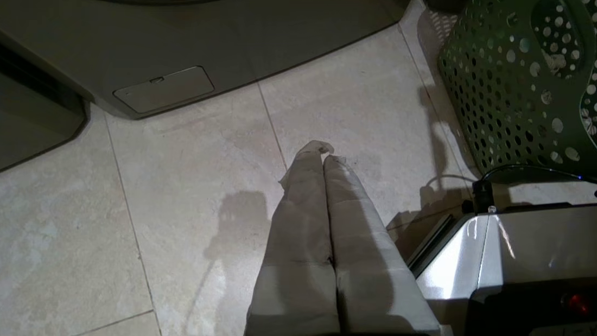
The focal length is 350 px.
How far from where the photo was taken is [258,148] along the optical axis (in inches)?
29.23

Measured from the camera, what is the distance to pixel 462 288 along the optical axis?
448mm

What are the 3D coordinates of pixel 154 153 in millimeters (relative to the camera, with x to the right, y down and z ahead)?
(-304, -29, 734)

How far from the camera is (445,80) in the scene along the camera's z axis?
752 millimetres

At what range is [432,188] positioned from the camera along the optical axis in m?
0.732

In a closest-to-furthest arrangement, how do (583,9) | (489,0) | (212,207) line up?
(583,9), (489,0), (212,207)

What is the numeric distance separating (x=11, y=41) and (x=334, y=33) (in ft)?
1.692

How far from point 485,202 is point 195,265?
1.741 ft

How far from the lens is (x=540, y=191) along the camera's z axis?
0.730 m

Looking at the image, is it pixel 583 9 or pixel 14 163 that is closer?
pixel 583 9

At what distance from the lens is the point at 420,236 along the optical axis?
712 millimetres

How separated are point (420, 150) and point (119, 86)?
1.923 ft

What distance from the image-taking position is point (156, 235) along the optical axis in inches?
27.74

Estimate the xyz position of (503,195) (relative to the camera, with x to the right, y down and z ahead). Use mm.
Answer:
(420, 56, 730)

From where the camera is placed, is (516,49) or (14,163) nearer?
(516,49)

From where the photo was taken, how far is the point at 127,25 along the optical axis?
18.01 inches

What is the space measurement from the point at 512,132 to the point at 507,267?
0.726ft

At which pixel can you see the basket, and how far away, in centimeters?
(528,89), 49.4 centimeters
